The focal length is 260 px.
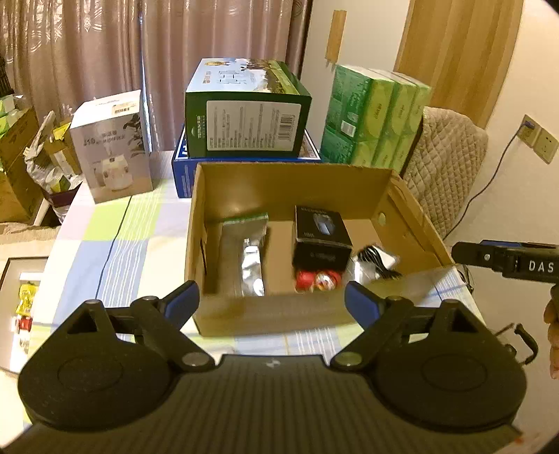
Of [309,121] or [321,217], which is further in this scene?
[309,121]

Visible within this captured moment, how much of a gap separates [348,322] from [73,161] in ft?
3.429

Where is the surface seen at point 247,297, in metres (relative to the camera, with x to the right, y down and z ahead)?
(-0.023, 0.070, 0.233)

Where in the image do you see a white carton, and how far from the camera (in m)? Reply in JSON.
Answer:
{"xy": [112, 147], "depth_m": 0.384}

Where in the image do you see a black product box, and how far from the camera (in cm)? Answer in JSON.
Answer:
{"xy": [320, 234], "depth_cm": 35.7}

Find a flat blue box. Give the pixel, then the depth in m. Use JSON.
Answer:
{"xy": [182, 168], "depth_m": 0.440}

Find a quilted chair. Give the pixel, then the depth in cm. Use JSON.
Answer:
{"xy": [447, 168], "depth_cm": 71.4}

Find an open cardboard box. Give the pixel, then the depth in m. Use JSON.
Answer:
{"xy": [280, 175], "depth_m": 0.397}

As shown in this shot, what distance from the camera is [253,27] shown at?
1.022 m

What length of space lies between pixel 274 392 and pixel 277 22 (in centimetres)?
137.8

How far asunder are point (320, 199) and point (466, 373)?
412 mm

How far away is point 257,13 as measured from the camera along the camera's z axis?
38.10 inches

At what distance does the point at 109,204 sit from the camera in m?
0.451

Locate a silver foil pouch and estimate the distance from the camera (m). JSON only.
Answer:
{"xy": [250, 255], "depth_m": 0.351}

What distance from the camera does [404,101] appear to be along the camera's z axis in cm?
44.9

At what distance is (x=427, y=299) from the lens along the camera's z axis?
0.388 meters

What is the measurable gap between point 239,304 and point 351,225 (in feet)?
1.045

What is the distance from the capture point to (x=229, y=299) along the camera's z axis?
23.2 cm

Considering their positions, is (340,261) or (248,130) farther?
(248,130)

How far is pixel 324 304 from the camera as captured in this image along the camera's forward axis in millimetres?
269

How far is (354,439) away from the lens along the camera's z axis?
34 mm

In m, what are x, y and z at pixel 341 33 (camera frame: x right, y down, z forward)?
(0.242, -0.667, 0.721)
